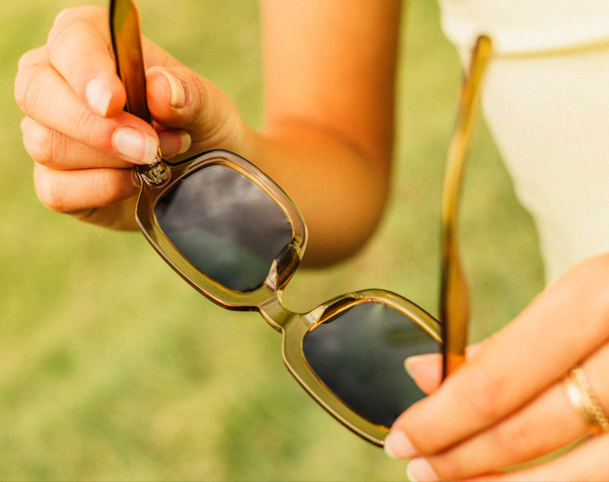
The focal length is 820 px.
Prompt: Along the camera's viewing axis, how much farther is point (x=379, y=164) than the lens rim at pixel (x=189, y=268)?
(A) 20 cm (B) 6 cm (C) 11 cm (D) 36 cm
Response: C

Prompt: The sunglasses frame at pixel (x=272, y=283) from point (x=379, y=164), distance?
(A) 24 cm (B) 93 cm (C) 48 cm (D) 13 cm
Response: D

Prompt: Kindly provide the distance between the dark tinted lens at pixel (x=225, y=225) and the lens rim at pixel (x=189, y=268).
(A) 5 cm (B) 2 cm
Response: B

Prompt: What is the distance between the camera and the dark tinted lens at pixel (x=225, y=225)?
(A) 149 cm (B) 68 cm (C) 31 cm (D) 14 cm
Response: C

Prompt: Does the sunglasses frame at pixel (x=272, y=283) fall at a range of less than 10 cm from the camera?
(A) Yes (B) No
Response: B

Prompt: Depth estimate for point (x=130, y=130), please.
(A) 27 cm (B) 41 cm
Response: A

